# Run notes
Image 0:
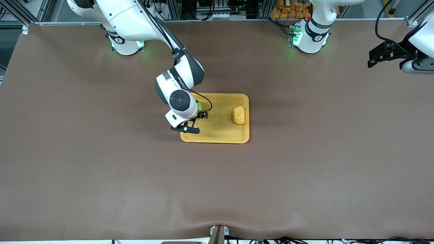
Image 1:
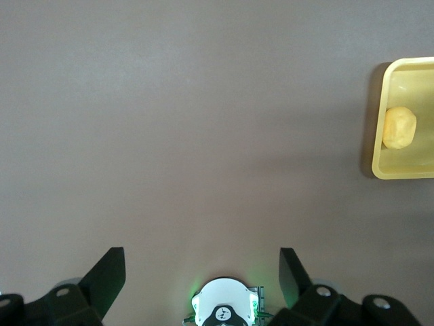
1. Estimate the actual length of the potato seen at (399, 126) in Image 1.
~9.2 cm
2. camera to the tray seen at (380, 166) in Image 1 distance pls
~61.4 cm
